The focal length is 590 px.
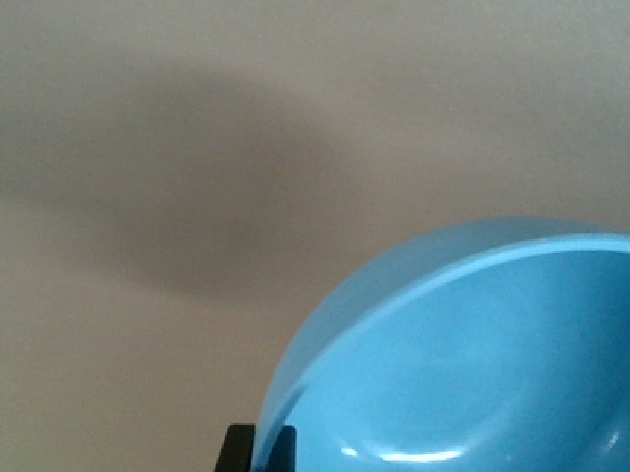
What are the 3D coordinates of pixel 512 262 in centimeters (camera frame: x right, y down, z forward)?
(5.6, 0.8, 17.0)

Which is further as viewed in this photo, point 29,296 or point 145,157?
point 29,296

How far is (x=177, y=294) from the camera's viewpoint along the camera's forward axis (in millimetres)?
382

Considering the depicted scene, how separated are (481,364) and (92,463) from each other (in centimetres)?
36.6

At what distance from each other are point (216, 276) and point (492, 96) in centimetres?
19.6

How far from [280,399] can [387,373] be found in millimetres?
66

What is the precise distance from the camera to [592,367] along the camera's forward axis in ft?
0.595

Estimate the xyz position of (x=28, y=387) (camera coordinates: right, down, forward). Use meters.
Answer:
(-0.207, 0.109, 0.413)

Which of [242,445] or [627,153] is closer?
[242,445]

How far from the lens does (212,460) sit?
1.449 feet

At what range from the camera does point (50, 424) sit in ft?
1.400

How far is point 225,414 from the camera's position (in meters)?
0.423

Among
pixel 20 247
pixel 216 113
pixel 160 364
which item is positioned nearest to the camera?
pixel 216 113

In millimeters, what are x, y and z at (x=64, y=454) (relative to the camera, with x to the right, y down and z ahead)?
(-192, 168, 439)

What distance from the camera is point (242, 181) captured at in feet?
1.152

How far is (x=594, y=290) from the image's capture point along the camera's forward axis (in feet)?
0.563

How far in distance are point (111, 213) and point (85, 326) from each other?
87 mm

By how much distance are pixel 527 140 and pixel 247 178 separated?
16.3 cm

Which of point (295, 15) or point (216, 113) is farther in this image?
point (216, 113)

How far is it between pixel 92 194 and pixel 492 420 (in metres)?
0.264

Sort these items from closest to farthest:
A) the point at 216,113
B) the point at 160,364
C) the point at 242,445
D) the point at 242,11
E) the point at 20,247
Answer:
the point at 242,445 < the point at 242,11 < the point at 216,113 < the point at 20,247 < the point at 160,364

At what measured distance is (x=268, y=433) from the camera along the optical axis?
132mm

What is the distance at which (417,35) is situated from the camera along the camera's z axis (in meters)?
0.319
